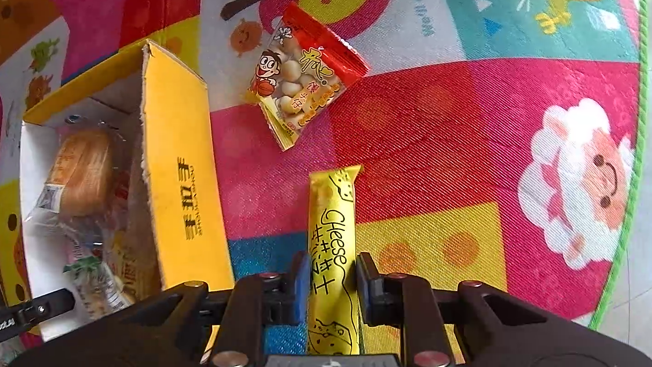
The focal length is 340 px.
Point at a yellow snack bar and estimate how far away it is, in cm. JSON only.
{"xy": [333, 315], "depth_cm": 12.5}
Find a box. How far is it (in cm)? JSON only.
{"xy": [170, 129], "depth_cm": 17.9}
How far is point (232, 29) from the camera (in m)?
0.249
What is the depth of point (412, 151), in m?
0.215
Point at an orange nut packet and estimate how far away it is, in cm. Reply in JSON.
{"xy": [307, 65], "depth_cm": 21.3}
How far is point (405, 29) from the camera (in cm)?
22.4
